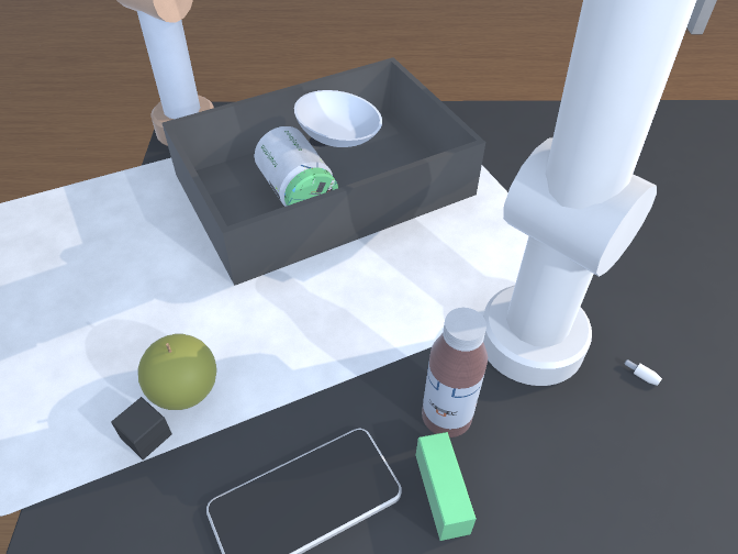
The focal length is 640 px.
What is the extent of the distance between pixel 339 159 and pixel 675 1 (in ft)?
1.642

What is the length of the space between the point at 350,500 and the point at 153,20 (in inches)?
21.25

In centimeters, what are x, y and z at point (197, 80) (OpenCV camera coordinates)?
(-68.8, -78.5, 254.4)

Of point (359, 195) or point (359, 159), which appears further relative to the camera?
point (359, 159)

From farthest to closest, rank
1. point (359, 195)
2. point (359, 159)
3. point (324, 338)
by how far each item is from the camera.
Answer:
point (359, 159)
point (359, 195)
point (324, 338)

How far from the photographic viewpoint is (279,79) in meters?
2.554

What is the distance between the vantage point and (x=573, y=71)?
0.380 metres

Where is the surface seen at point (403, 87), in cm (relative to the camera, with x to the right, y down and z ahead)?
(4.3, -23.7, 79.9)

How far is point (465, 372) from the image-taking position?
0.473 metres

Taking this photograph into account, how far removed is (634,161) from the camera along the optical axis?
0.417 metres

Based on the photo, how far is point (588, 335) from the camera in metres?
0.572

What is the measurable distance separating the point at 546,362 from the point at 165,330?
35.6 centimetres

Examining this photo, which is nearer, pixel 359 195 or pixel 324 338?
pixel 324 338

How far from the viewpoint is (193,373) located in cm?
52.2

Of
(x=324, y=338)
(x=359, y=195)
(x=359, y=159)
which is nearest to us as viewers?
(x=324, y=338)

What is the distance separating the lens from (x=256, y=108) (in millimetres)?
752

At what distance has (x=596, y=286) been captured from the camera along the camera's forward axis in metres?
0.658

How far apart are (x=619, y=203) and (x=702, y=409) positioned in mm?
246

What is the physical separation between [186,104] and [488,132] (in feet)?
1.255

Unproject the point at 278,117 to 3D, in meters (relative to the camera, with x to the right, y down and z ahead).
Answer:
(-0.111, -0.195, 0.776)

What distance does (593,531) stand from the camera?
0.493 metres

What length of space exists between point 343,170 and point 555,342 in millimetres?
341
